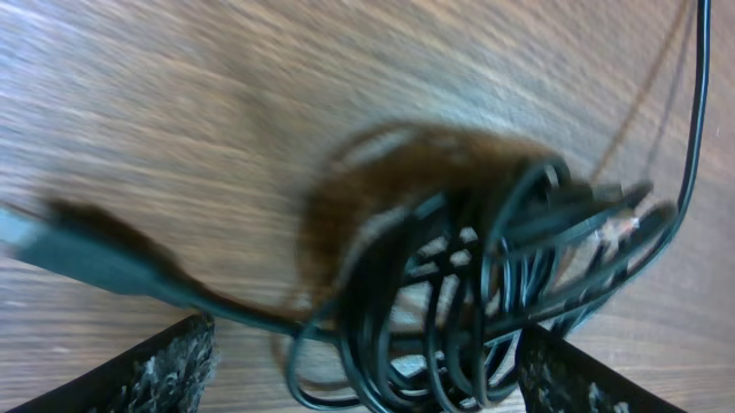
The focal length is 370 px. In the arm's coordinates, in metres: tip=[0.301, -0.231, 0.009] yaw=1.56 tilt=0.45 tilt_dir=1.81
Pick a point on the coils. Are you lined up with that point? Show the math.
Coils: at (482, 286)
Spot straight below the gripper: (348, 316)
Gap right in the image ~ 0.031 m
Gap up in the image ~ 0.011 m
Image right, in the arm's axes = (cos(yaw), sin(yaw)) = (cos(1.56), sin(1.56)) = (0.011, 1.000)
Image up, in the arm's axes = (-sin(yaw), cos(yaw)) = (-1.000, 0.011)
Move = gap right * image right + gap up * image up = 0.031 * (0.011, 1.000) + 0.011 * (-1.000, 0.011) = (-0.011, 0.031) m
Goal = tip + move = (0.301, -0.231) + (-0.011, 0.031) = (0.290, -0.200) m
Length of the move = sqrt((-0.011)**2 + 0.031**2) = 0.033 m
Lined up (within 0.02 m)? 0.033 >= 0.02, so no
